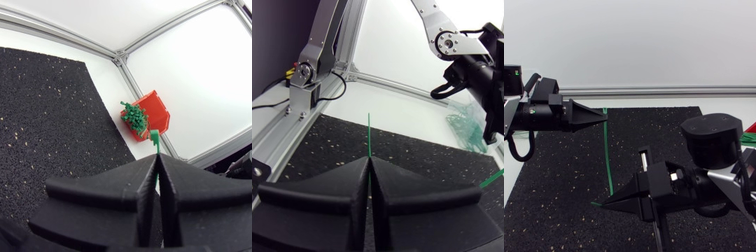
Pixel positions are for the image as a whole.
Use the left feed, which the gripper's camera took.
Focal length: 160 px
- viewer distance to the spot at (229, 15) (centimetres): 56.4
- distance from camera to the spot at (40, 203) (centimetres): 19.2
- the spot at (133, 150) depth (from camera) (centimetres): 54.0
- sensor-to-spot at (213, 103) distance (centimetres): 71.6
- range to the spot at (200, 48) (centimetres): 67.6
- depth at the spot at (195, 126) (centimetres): 77.5
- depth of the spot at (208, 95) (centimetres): 71.7
